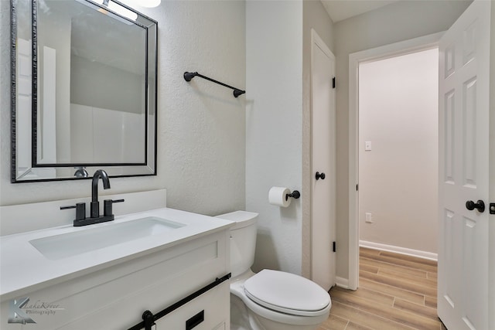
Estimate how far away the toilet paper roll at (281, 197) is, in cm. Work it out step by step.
Edges: (268, 197), (291, 197)
Real span ≈ 16.0 cm
Span in pixels = 291 - 268 = 23 px
Focal length ≈ 240 px
Depth = focal length * real span / span in pixels = 240 * 16.0 / 23 = 167.0 cm
